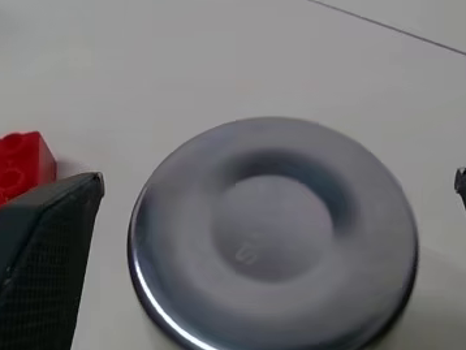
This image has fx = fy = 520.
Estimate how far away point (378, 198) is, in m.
0.092
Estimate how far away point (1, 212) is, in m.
0.078
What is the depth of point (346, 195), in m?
0.091
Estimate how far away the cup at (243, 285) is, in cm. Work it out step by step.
Physical size ≈ 4.7 cm
Endpoints: (134, 285), (413, 285)
Size in pixels = 413 - 134 = 279 px
Distance from the camera = focal length · physical size / size in pixels = 520 · 4.7 / 279 = 8.8 cm
